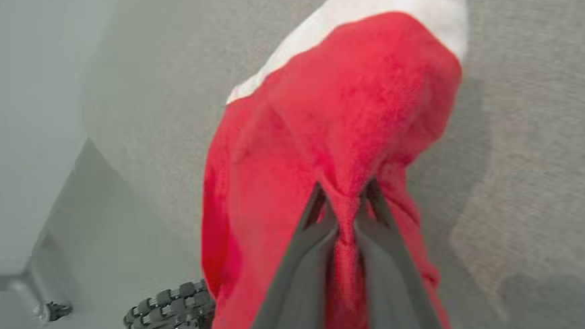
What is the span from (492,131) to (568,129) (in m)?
0.03

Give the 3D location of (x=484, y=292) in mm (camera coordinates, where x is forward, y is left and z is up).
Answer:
(149, -90, -61)

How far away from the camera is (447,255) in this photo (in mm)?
161

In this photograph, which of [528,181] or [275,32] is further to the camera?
[275,32]

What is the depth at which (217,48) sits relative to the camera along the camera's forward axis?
0.30 metres

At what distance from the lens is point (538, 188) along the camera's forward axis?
0.461 feet

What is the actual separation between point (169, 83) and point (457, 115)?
0.28 metres

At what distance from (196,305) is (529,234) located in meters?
0.44

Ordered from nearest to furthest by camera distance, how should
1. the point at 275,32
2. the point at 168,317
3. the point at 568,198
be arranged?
the point at 568,198
the point at 275,32
the point at 168,317

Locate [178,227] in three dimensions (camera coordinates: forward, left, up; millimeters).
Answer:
(318, 103, -57)

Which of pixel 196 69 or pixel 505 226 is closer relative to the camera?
pixel 505 226

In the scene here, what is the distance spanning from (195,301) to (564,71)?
1.587 ft

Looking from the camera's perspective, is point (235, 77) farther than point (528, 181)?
Yes

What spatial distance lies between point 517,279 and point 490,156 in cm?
5.8

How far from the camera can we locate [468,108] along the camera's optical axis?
16.5cm

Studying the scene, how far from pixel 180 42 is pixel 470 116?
0.29 metres

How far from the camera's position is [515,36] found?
15.7cm

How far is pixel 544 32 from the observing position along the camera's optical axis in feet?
0.49

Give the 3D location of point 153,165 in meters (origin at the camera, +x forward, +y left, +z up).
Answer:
(0.348, 0.137, -0.001)

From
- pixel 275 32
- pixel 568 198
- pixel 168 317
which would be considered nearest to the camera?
pixel 568 198

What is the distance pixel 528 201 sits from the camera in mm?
142

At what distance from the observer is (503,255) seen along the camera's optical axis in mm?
146

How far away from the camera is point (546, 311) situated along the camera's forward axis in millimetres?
133
